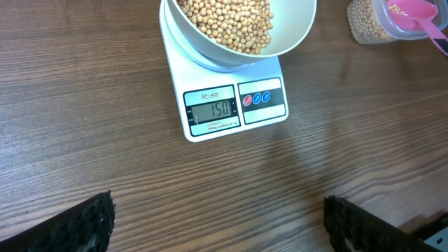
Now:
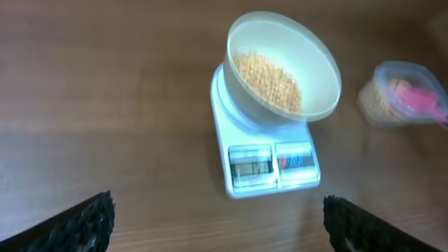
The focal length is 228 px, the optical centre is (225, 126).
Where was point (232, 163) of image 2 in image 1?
[188, 110]
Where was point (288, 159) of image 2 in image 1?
[253, 99]
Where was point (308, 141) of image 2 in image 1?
[277, 77]
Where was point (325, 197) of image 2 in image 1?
[292, 134]
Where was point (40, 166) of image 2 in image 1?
out of view
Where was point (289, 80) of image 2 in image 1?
[256, 2]
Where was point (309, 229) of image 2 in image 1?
[273, 165]
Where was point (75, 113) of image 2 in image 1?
out of view
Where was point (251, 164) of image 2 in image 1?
[211, 110]
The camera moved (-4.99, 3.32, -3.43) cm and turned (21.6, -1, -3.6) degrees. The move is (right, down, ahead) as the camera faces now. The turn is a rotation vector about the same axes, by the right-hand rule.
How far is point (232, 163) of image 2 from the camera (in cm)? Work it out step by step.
In image 1: (188, 110)
Lens distortion: small
Corrected for the turn = (188, 110) rotated by (-21.6, 1, 3.6) degrees = (189, 196)
Parallax in x = 189 - 232 = -43 px
Pixels from centre = 189 - 225 = -36 px
Depth = (focal length × move right - pixels from centre × move ahead) / parallax = (228 × (-4.99) - (-36) × (-3.43)) / (-43) = (-1137.72 - 123.48) / (-43) = -1261.2 / (-43) = 29.3 cm
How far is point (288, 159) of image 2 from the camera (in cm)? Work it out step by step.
In image 1: (253, 99)
Lens distortion: small
Corrected for the turn = (253, 99) rotated by (-21.6, 1, 3.6) degrees = (257, 188)
Parallax in x = 257 - 288 = -31 px
Pixels from centre = 257 - 225 = 32 px
Depth = (focal length × move right - pixels from centre × move ahead) / parallax = (228 × (-4.99) - 32 × (-3.43)) / (-31) = (-1137.72 - (-109.76)) / (-31) = -1027.96 / (-31) = 33.2 cm
